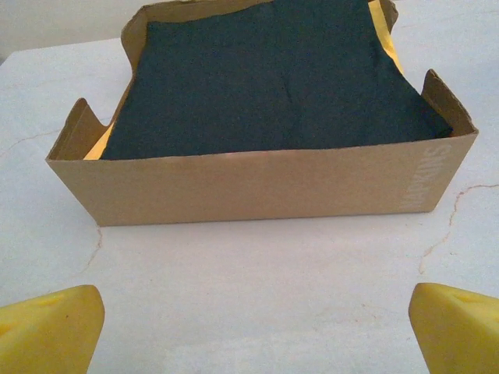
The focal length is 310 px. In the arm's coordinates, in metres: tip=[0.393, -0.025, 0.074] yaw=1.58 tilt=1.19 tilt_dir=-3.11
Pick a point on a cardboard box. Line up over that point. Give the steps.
Cardboard box: pixel (404, 177)
Spot straight below the gripper: (265, 353)
Gap right in the image ≈ 0.073 m
Gap up in the image ≈ 0.068 m
Image right, in the arm's axes = (cos(yaw), sin(yaw)) = (cos(1.58), sin(1.58)) = (-0.009, 1.000)
Image up, in the arm's axes = (-sin(yaw), cos(yaw)) = (-1.000, -0.009)
Move = gap right * image right + gap up * image up = 0.073 * (-0.009, 1.000) + 0.068 * (-1.000, -0.009) = (-0.069, 0.072) m
Goal = tip + move = (0.393, -0.025) + (-0.069, 0.072) = (0.324, 0.047) m
Distance to move = sqrt((-0.069)^2 + 0.072^2) = 0.100 m
Lined up already (within 0.02 m)? 0.100 >= 0.02, so no
